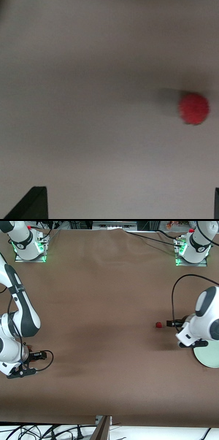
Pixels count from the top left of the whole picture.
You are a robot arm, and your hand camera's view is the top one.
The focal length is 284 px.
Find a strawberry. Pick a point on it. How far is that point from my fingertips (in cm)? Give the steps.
Where the fingertips would meet: pixel (131, 193), depth ≈ 16.4 cm
Strawberry: pixel (193, 109), depth ≈ 27.8 cm
Forward = object depth − fingertip depth = 27.8 − 16.4 = 11.4 cm
Right of the fingertips ≈ 5.3 cm
Down from the fingertips ≈ -4.0 cm
Straight-line distance = √(forward² + right² + down²) = √(11.4² + 5.3² + (-4.0)²) = 13.2 cm
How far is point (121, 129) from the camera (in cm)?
31.9
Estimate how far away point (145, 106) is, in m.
0.303
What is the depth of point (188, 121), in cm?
28.1
